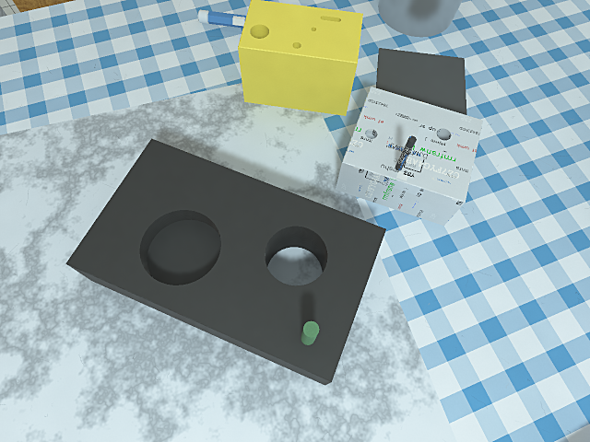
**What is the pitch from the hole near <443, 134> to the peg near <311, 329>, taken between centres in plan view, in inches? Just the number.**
6.5

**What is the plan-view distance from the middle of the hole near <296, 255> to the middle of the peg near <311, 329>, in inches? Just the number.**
1.9

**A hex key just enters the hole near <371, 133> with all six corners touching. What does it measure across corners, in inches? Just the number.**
0.3

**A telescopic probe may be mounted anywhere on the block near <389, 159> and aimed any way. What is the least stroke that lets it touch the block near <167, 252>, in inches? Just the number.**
1.3

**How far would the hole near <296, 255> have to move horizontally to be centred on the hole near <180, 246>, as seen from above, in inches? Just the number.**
2.7

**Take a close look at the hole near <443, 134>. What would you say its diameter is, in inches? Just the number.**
0.4

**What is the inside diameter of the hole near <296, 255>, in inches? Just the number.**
1.5

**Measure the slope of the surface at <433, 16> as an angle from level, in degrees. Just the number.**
87

